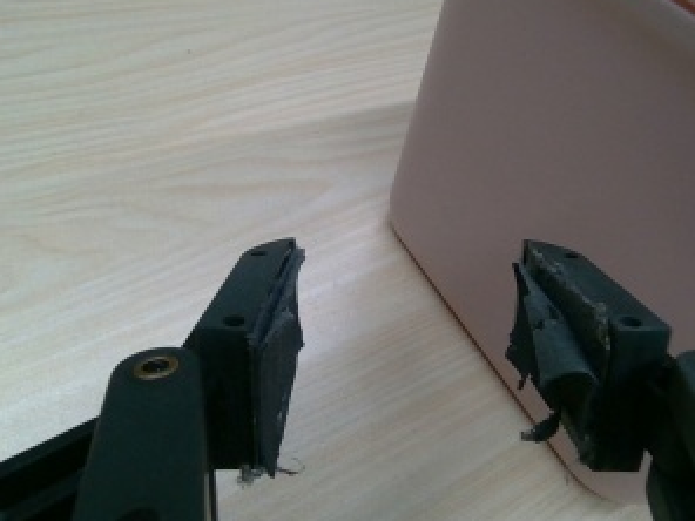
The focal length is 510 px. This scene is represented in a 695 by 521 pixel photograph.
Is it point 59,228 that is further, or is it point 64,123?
point 64,123

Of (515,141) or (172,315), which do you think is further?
(172,315)

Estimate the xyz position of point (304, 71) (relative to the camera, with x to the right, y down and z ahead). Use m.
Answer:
(-0.024, -0.105, 0.284)

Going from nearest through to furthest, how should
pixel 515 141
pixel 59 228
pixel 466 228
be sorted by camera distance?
pixel 515 141
pixel 466 228
pixel 59 228

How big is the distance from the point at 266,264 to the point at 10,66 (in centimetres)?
23.4

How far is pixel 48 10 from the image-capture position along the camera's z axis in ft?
0.92

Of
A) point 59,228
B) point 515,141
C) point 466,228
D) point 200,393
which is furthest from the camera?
point 59,228

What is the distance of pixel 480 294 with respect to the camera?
0.18 metres

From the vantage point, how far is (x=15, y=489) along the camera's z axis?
0.206 feet

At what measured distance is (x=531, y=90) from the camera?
130 millimetres

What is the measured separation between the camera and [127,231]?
0.656 ft

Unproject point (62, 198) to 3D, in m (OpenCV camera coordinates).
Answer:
(-0.113, -0.025, 0.204)

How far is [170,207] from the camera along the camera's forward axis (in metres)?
0.21

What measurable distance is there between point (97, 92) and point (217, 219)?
0.10m

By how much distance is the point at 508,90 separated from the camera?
137mm

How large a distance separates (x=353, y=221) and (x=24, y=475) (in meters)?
0.17

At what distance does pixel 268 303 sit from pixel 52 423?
0.11 meters

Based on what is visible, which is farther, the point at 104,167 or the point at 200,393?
the point at 104,167

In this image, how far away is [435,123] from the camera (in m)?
0.17

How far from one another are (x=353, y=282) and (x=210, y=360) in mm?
129

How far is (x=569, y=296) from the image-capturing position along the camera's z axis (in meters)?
0.08

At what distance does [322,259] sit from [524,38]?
0.11m

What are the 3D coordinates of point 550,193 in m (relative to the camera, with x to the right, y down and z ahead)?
(0.055, -0.018, 0.134)
